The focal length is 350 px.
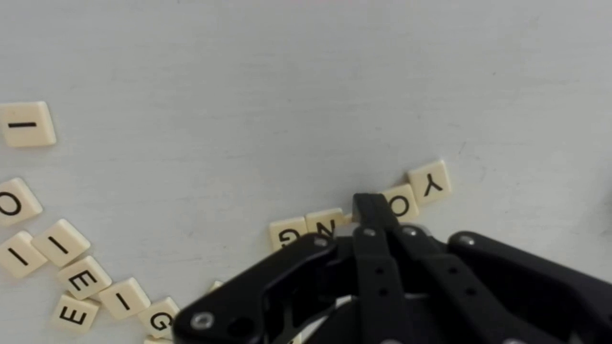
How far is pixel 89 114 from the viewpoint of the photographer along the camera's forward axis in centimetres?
15.2

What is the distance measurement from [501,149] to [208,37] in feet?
0.484

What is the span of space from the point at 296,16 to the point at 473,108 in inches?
3.63

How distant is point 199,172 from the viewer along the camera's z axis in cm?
16.5

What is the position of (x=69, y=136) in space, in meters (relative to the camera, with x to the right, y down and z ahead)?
(-0.105, -0.017, 0.154)

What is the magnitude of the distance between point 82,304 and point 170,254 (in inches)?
2.04

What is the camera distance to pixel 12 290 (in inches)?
6.92

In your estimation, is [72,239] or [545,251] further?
[545,251]

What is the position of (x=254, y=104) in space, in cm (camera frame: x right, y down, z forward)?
(-2.4, -3.1, 15.7)

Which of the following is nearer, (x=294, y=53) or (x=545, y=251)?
(x=294, y=53)

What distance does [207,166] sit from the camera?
0.164m

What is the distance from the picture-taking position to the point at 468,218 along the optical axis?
18.5 cm

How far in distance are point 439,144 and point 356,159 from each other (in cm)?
4.1

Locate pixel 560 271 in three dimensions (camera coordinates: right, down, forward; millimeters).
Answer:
(74, 29, 104)

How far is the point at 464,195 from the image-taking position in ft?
0.593

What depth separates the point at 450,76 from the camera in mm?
160

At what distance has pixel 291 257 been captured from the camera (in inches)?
4.38

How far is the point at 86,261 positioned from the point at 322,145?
0.128 m

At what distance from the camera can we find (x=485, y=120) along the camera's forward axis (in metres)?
0.169

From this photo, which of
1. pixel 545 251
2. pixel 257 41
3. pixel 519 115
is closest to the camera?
pixel 257 41

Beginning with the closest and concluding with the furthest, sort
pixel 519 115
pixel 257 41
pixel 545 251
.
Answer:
pixel 257 41
pixel 519 115
pixel 545 251

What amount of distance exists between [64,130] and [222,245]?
0.087 m
